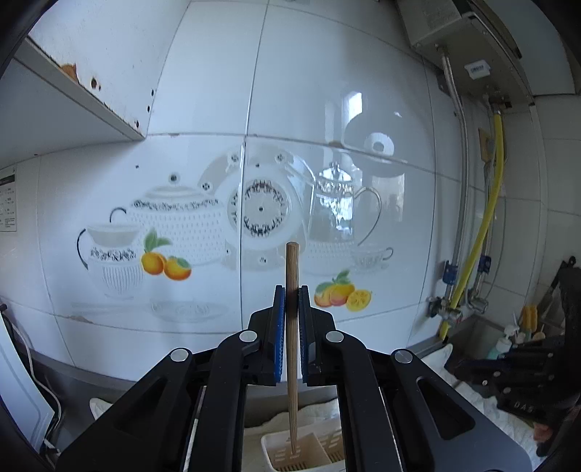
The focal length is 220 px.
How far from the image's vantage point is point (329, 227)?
0.288 meters

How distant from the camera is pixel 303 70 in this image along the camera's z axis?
9.59 inches

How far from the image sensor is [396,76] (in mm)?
287

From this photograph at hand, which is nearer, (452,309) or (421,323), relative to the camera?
(452,309)

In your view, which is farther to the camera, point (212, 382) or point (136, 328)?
point (136, 328)

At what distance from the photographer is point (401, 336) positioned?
1.228 feet

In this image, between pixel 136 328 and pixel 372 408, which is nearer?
pixel 372 408

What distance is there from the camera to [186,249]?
0.784ft

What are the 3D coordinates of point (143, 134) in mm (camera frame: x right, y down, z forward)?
(-169, -114, 194)

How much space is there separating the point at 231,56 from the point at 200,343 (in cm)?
38.3

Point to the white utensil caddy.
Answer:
(301, 451)

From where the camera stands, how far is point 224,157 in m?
0.236

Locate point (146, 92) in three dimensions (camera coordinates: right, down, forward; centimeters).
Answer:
(-16.2, -15.9, 17.1)

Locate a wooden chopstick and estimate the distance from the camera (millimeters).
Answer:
(291,348), 116 millimeters

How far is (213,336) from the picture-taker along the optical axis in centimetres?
26.4

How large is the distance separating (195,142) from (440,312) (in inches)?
20.10

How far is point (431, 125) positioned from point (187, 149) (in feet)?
1.342

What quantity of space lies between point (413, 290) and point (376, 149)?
257mm

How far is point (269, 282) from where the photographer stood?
275 mm
